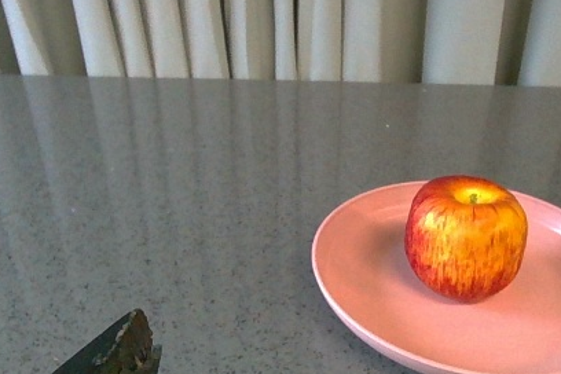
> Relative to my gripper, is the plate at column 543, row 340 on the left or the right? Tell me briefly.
Going by the photo, right.
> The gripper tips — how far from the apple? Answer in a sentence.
It's 8.3 inches.
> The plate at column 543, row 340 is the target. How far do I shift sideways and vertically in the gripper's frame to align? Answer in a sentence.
Move the gripper 4.6 inches right and 6.0 inches down.
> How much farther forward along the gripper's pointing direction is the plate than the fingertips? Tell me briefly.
Approximately 5.9 inches.
